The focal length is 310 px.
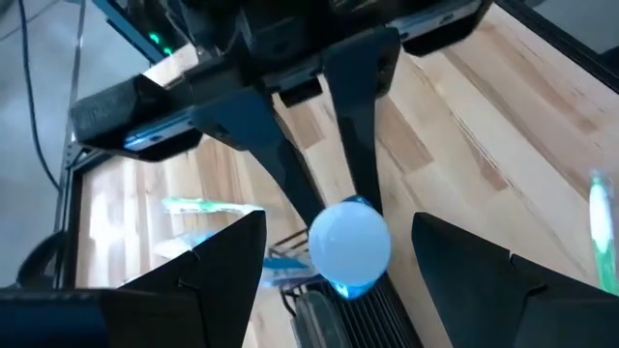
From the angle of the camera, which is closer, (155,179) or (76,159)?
(155,179)

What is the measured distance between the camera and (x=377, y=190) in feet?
0.41

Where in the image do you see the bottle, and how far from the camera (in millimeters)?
(350, 244), 83 millimeters

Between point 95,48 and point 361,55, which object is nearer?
point 361,55

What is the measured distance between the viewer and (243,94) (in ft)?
0.37

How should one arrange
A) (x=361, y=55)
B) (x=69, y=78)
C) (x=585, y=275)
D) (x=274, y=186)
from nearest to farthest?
(x=361, y=55), (x=585, y=275), (x=274, y=186), (x=69, y=78)

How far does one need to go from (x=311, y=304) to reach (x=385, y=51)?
0.19 m

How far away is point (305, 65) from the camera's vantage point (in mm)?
134

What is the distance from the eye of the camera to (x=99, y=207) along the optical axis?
53.2 cm

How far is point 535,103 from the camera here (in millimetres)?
339

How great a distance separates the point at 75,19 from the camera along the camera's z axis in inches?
132.78

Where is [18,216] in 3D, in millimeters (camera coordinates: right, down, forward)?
(-2091, 280, 2215)

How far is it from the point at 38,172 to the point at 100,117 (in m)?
3.01

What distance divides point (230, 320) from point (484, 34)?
46.4 centimetres

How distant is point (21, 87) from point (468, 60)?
13.831 ft

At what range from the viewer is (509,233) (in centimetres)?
29.6

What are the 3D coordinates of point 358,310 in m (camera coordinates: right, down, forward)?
(0.045, 0.129, 0.302)

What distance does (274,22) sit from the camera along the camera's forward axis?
112 millimetres
